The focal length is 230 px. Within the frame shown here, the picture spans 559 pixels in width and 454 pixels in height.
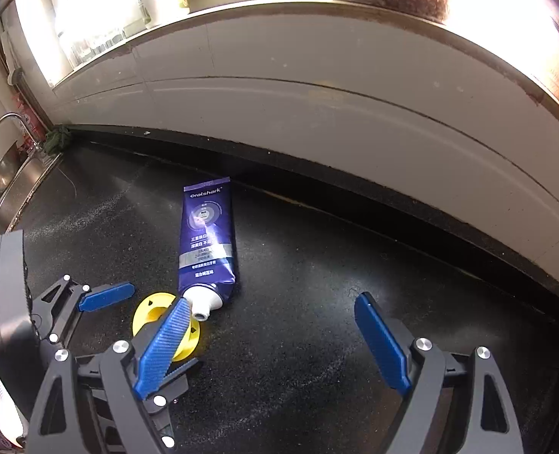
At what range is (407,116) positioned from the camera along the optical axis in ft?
0.389

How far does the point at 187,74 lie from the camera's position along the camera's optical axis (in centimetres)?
16.6

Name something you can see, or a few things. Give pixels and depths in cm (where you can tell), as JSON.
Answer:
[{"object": "ring", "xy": [142, 316]}, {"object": "steel sink", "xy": [23, 184]}, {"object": "tube", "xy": [206, 240], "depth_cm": 19.7}, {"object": "dark cloth", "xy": [57, 139]}, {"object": "white tiled backsplash", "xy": [310, 101], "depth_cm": 14.7}]

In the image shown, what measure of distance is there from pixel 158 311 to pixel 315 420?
150 millimetres

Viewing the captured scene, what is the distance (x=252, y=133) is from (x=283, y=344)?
0.593 feet

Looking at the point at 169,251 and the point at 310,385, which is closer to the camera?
the point at 310,385

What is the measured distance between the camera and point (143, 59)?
16.2 centimetres

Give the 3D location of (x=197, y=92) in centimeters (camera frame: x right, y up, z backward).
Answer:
(-7.6, 12.7, -18.3)

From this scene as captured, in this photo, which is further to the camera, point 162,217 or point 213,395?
point 162,217

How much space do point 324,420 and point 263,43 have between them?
26.6cm

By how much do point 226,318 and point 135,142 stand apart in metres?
0.284

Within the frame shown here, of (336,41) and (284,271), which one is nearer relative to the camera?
(336,41)

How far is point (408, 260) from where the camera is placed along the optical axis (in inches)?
7.25

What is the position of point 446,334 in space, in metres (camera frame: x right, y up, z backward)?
(0.142, -0.089, -0.145)

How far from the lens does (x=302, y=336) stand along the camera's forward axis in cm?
16.1

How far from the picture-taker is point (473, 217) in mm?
144

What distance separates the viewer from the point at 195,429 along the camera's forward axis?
0.122 m

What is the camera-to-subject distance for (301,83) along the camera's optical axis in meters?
0.138
